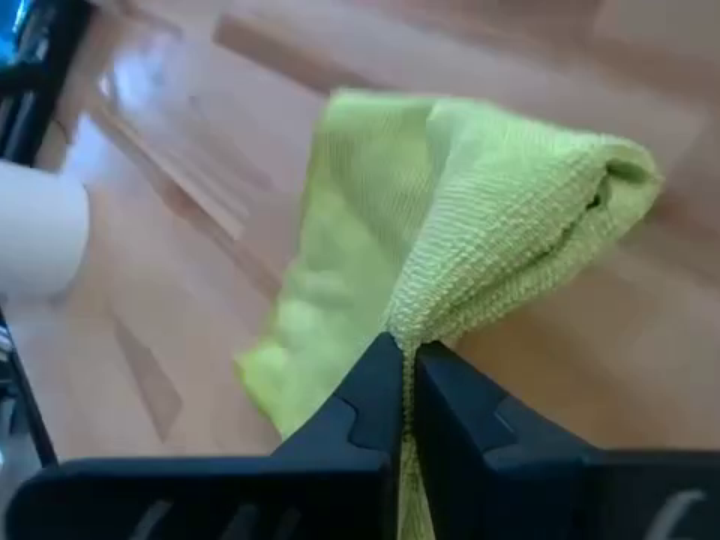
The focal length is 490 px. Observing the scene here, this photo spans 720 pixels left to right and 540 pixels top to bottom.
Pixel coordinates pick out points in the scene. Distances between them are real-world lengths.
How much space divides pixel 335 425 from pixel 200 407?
21.8 centimetres

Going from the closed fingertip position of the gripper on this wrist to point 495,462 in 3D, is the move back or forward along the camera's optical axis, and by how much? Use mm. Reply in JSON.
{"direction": "back", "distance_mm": 53}

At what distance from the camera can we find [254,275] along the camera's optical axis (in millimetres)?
250

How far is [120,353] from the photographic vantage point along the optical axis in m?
0.318

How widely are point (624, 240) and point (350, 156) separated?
100 mm

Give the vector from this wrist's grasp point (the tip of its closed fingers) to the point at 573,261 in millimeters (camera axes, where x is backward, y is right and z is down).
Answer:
(-9, 42, -21)

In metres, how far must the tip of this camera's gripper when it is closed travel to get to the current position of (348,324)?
0.086

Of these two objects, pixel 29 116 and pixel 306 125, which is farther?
pixel 29 116

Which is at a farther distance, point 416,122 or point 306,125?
point 306,125

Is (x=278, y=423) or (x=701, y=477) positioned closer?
(x=701, y=477)

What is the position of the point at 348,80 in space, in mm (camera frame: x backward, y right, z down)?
(-230, -5, -90)

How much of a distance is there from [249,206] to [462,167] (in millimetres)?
160

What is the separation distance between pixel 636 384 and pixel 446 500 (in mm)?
95

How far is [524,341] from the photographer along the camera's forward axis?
6.42 inches

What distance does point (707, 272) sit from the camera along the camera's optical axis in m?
0.136

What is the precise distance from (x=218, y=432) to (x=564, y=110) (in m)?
0.215

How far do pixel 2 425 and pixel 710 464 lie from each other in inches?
127.25

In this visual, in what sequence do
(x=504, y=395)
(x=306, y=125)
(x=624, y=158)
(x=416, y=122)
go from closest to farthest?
(x=504, y=395) → (x=624, y=158) → (x=416, y=122) → (x=306, y=125)

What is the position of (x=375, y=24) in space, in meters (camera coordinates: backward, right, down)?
(-0.225, 0.007, -0.114)

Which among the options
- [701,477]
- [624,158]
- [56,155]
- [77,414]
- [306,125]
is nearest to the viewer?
[701,477]

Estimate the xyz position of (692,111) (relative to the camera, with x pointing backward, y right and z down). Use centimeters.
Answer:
(-14.4, 9.9, -4.7)

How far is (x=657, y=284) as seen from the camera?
142 millimetres

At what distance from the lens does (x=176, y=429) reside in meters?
0.270

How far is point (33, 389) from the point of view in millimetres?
395

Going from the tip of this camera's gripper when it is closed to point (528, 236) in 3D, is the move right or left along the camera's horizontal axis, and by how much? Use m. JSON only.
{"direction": "right", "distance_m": 0.028}

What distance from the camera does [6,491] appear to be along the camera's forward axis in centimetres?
237.6

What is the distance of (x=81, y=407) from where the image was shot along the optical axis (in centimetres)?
34.0
